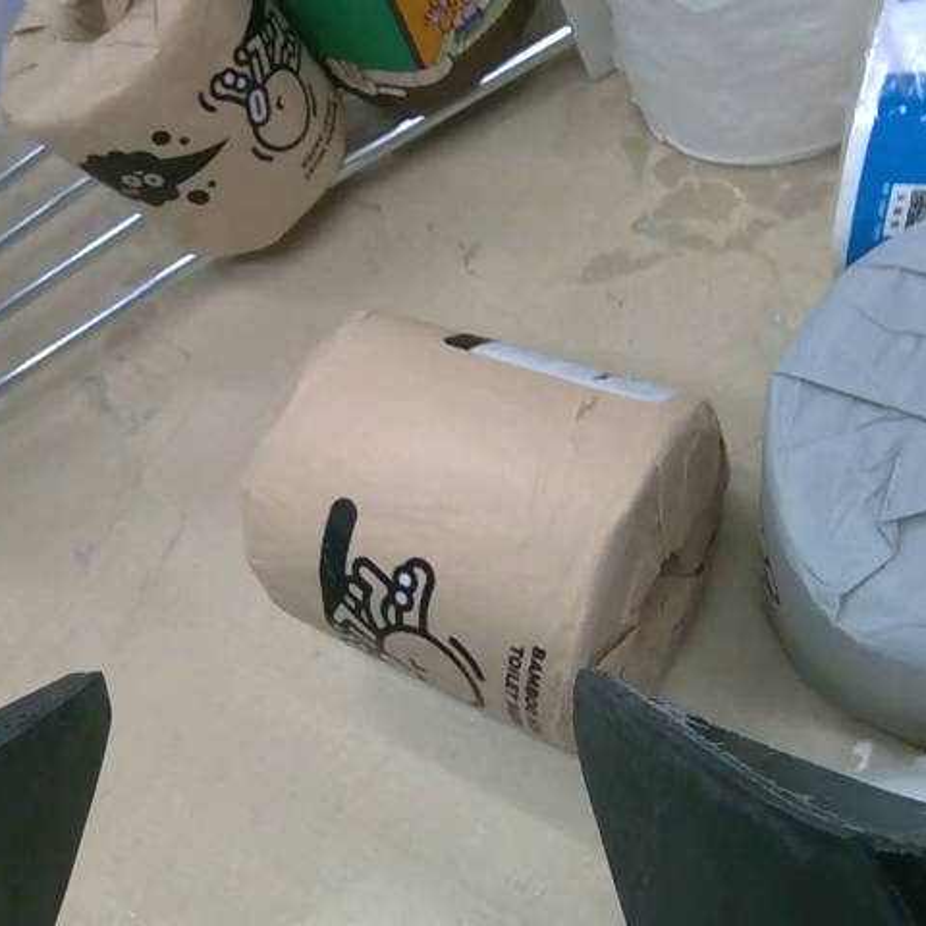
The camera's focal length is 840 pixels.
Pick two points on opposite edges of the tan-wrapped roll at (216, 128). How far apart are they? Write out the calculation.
Physical span ≈ 13.6 cm
Endpoints: (22, 128), (340, 128)
Span in the image = 340 - 22 = 318 px
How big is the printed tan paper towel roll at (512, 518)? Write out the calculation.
Physical span ≈ 13.4 cm
Endpoints: (284, 412), (695, 603)
Span in the image = sqrt((695 - 284)^2 + (603 - 412)^2) = 453 px
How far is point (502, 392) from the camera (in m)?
0.226
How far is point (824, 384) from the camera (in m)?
0.163
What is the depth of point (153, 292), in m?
0.437
